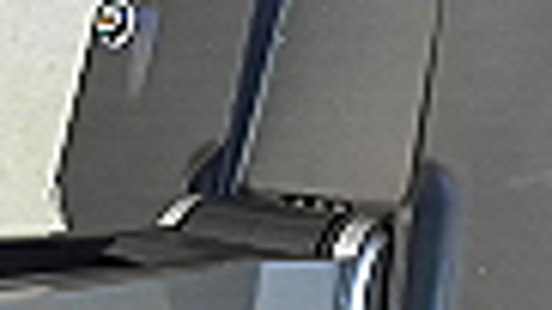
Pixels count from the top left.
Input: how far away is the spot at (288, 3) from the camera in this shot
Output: The spot at (288, 3) sits about 23 inches away.
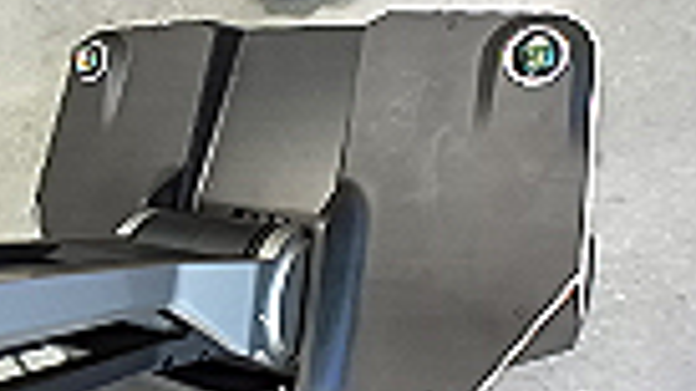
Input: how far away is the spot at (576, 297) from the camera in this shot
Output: The spot at (576, 297) sits about 15 inches away.
